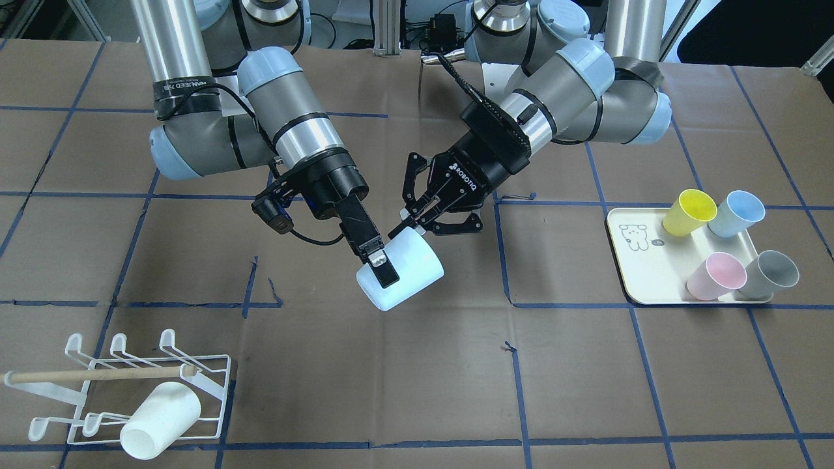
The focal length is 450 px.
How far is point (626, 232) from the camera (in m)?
0.954
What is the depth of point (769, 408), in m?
0.797
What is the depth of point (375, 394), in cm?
77.2
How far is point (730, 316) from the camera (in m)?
0.872
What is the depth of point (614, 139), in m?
0.652
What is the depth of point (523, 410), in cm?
77.1
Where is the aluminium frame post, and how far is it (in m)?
(386, 13), 1.091 m
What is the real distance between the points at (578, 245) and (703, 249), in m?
0.260
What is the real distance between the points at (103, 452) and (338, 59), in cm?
96.7
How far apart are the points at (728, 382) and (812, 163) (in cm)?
64.6
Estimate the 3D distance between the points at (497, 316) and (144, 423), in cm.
57.6
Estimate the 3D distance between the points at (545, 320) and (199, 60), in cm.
70.6
